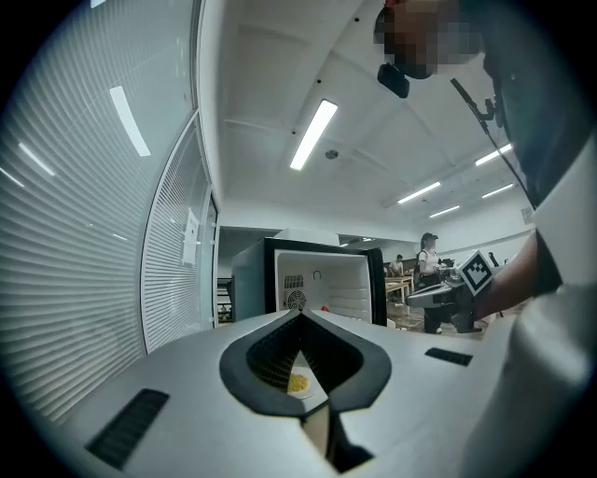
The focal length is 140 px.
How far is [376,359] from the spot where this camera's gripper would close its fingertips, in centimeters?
6.9

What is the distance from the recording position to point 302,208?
3370 millimetres

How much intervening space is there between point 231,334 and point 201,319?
6.161 feet

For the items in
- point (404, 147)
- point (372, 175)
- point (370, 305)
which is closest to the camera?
point (370, 305)

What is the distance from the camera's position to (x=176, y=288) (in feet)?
2.775

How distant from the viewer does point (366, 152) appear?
2616mm

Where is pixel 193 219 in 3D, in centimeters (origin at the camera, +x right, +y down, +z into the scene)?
(-103.8, -21.9, 120.6)

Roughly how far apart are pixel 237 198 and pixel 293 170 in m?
1.402

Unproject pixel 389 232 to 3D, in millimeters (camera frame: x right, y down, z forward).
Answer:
(3193, -315, 4450)

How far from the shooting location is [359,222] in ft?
13.031

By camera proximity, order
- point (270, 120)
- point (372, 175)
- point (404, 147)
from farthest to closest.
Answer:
point (372, 175)
point (404, 147)
point (270, 120)

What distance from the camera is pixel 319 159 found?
9.209 feet

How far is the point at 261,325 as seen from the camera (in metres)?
0.081

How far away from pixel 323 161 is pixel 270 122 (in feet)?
4.550

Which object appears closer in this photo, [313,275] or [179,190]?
[313,275]

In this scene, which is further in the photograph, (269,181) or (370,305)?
(269,181)

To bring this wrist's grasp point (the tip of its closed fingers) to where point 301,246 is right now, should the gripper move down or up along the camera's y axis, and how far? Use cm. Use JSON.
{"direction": "up", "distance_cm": 4.2}

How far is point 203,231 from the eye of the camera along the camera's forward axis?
1587mm

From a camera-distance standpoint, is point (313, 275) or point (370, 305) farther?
point (313, 275)

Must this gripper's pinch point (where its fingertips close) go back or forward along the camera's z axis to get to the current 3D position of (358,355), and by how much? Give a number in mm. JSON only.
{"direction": "back", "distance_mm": 56}

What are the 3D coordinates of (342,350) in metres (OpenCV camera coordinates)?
(0.024, 0.060, 0.065)

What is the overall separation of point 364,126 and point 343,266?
2873 mm

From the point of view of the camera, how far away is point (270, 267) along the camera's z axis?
0.269 m

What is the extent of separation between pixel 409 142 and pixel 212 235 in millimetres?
4481

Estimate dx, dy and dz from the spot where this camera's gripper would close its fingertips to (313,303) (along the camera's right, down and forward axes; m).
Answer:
(0.058, 0.210, 0.459)

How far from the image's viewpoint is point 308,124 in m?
1.466

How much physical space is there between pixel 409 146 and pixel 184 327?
15.173 ft
